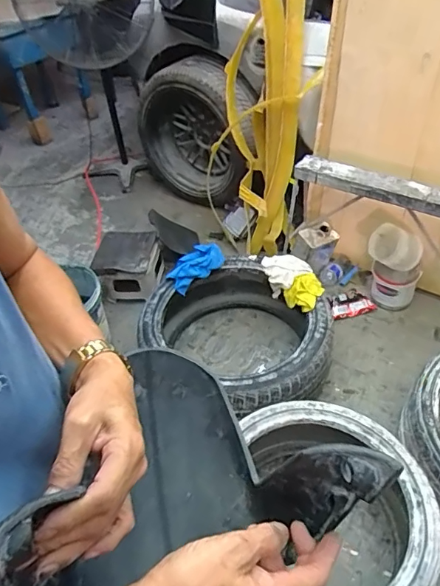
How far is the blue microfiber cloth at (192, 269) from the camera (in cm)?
179.9
